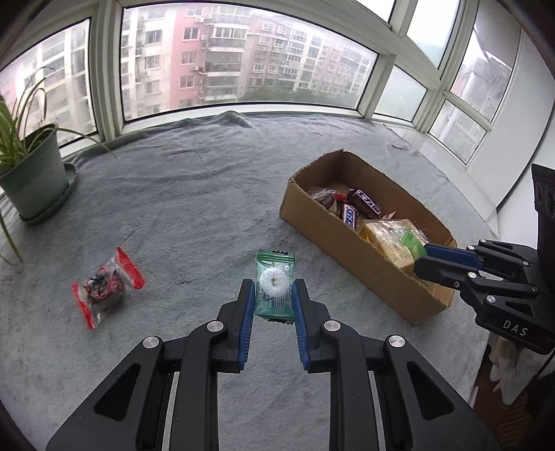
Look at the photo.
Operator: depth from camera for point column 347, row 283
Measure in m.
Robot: 0.247
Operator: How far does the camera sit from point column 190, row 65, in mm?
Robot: 352
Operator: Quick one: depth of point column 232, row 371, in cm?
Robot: 6.7
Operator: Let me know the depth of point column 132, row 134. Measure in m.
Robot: 0.349
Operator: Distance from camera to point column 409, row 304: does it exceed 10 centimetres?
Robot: Yes.
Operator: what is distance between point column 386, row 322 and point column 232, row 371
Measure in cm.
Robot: 22.6
